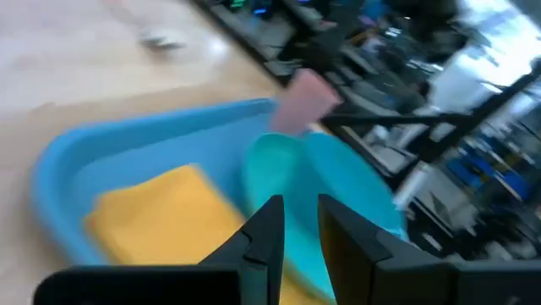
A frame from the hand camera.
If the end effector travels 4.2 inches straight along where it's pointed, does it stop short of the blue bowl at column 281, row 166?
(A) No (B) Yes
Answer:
B
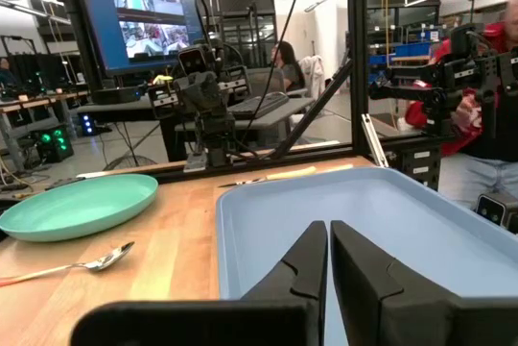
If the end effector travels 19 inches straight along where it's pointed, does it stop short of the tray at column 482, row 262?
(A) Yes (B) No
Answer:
B
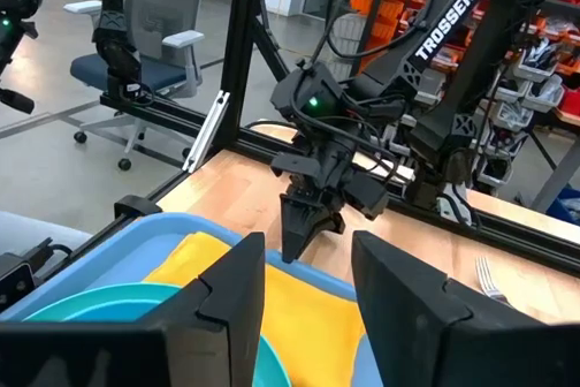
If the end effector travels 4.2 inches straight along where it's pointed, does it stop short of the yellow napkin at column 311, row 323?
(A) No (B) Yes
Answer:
B
